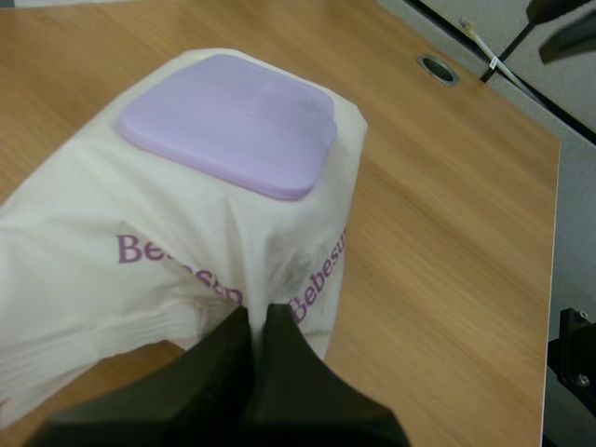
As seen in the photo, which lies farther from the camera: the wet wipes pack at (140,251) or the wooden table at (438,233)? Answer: the wooden table
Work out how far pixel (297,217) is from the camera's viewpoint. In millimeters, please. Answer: 146 millimeters
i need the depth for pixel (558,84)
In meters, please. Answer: 0.551 meters
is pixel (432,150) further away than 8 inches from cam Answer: yes
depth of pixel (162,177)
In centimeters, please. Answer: 12.8 centimeters
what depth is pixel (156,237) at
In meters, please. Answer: 0.127 meters
